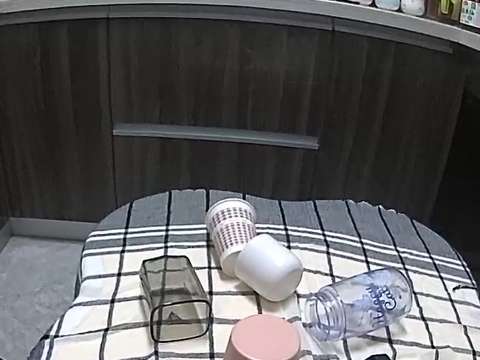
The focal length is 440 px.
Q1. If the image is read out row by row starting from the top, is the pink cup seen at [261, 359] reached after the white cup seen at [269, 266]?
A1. yes

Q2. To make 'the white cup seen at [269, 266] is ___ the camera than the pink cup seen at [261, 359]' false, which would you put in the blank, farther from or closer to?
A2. closer to

